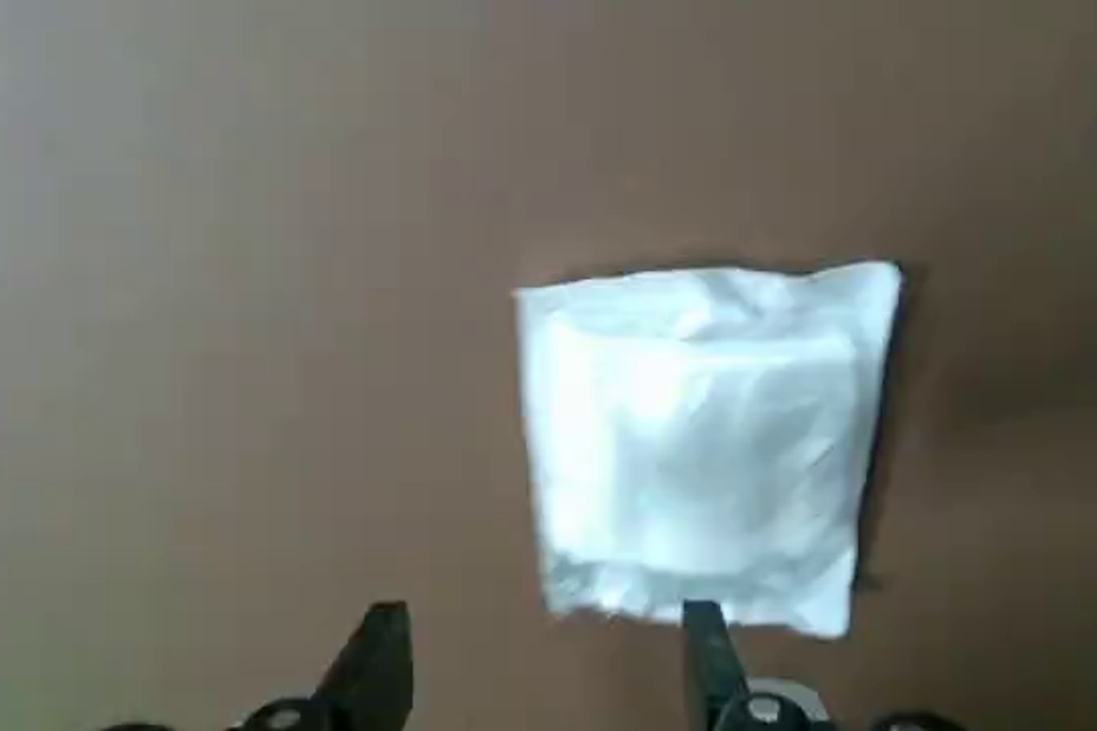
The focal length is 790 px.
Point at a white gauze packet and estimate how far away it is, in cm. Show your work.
Location: (701, 403)
Edge pixels: (530, 463), (872, 448)
Apparent span = √((872 − 530)² + (463 − 448)²) = 342 px
Real span ≈ 8.9 cm
Distance = focal length × real span ÷ apparent span = 790 × 8.9 ÷ 342 = 20.6 cm
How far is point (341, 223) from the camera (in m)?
0.182
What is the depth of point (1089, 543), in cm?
22.5
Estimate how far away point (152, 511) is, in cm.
22.2
